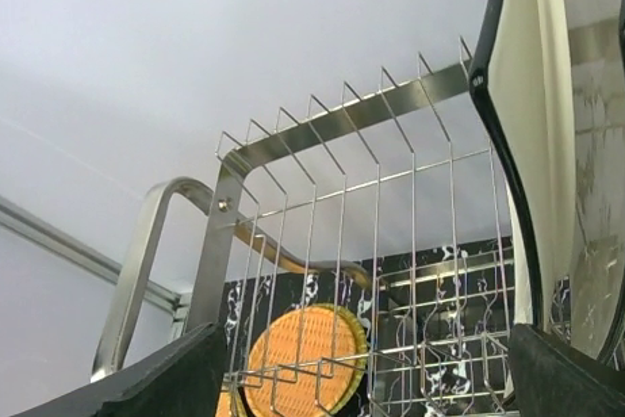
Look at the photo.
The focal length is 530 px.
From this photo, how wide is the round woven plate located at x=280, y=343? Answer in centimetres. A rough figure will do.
Roughly 19 cm.
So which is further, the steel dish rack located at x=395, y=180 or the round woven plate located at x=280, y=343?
The round woven plate is the farther one.
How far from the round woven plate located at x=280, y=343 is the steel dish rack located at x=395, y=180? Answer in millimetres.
It's about 307 mm.
